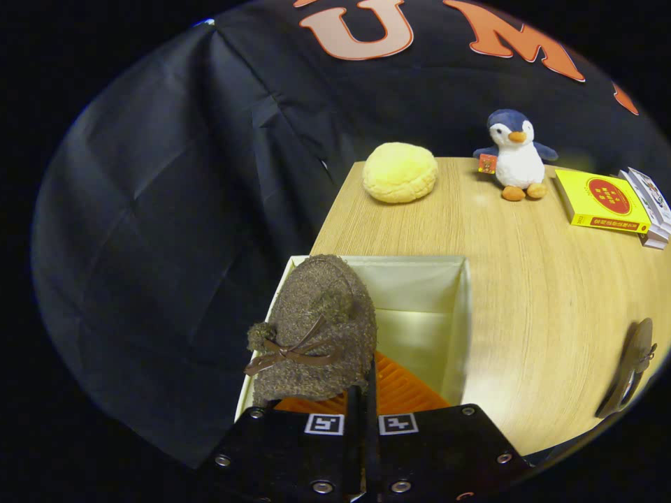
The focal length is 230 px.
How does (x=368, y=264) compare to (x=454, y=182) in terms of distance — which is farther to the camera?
(x=454, y=182)

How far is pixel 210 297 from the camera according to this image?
561 mm

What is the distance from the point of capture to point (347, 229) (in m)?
0.506

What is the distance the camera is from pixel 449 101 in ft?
1.398

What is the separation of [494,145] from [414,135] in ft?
0.997

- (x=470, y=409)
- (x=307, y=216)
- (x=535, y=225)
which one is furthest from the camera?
(x=307, y=216)

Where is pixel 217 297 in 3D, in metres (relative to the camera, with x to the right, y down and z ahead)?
(-0.341, 0.146, 0.581)

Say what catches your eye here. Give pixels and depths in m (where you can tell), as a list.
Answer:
- wooden table (535, 293): 0.256 m
- open white storage box (458, 314)
- brown fuzzy shoe (319, 327)
- yellow book (600, 201)
- yellow round plush (400, 172): 0.417 m
- penguin plush (516, 154): 0.307 m

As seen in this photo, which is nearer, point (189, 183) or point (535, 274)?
point (535, 274)

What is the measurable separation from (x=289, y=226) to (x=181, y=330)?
1.915 feet

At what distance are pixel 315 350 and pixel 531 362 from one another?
33.3 centimetres

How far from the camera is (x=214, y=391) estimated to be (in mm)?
467

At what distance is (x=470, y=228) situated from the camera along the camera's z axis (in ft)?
1.234

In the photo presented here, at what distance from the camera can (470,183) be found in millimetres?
433

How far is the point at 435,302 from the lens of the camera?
0.242 m

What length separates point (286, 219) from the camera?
0.861 metres

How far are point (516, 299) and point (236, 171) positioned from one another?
0.874 metres

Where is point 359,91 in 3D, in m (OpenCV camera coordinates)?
(0.053, -0.556, 0.525)
